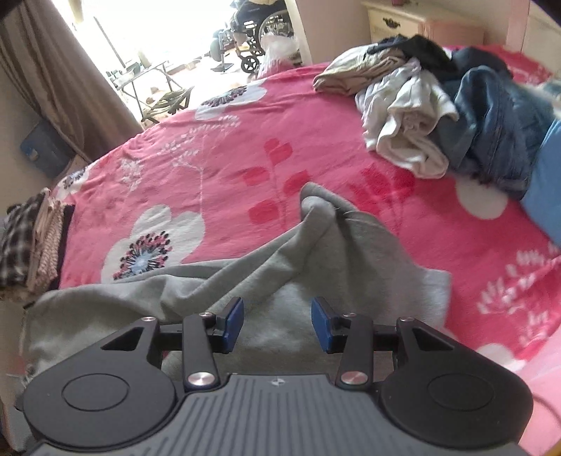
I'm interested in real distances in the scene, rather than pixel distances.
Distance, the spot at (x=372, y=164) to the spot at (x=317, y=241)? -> About 21.0 cm
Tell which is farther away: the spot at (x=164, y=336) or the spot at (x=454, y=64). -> The spot at (x=454, y=64)
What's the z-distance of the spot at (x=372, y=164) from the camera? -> About 38.9 cm
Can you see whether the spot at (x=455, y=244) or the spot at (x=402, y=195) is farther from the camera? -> The spot at (x=402, y=195)
